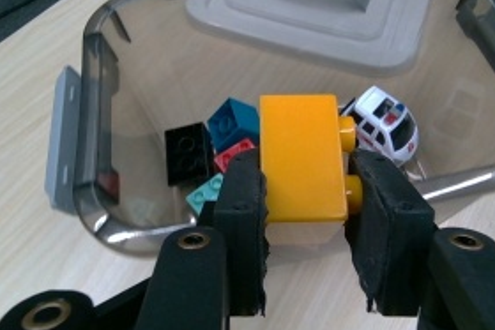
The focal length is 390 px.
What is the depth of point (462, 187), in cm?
16.0
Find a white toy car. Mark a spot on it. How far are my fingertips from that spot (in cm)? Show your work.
Where the fingertips would meet: pixel (306, 188), depth: about 11.4 cm
White toy car: pixel (388, 126), depth: about 28.4 cm
Ahead = object depth - fingertip depth = 28.4 - 11.4 = 17.0 cm
Right of the fingertips: about 7.5 cm
Down from the fingertips: about -3.5 cm
Total distance = sqrt(ahead^2 + right^2 + down^2) = sqrt(17.0^2 + 7.5^2 + (-3.5)^2) = 18.9 cm
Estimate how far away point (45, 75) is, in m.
0.37
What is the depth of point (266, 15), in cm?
25.7
